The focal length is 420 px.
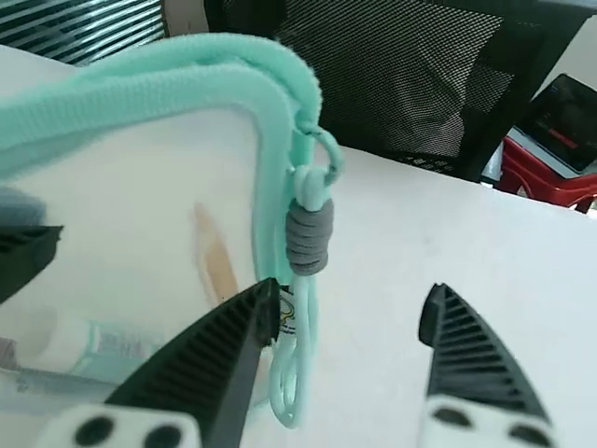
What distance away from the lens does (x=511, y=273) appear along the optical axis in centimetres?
38.9

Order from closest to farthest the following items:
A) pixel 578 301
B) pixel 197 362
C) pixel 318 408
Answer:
pixel 197 362, pixel 318 408, pixel 578 301

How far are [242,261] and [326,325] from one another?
0.089 metres

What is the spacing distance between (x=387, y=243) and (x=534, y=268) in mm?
142

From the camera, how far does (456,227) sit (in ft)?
1.384

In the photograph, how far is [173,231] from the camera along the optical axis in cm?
36.3

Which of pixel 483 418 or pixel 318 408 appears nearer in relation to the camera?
pixel 483 418

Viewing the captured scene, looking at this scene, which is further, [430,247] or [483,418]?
[430,247]

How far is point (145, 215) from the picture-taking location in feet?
1.218

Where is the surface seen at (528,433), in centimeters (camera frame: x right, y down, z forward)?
(4.6, 4.4, 8.9)

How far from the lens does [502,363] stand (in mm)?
112

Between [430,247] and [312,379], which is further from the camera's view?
[430,247]

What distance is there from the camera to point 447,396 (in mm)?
101

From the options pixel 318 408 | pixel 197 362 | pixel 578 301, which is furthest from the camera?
pixel 578 301

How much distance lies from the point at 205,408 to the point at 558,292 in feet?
1.268

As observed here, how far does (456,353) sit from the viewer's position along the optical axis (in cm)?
11.7

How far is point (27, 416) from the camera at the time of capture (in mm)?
244

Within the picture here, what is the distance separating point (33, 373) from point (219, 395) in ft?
0.791

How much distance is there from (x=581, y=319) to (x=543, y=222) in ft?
0.392

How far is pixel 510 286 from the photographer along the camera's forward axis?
378 mm

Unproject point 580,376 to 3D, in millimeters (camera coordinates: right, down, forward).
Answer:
(209, 118, 325)

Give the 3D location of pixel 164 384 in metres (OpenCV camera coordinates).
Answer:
(-0.029, 0.032, 0.085)

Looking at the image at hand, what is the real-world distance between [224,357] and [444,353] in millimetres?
61
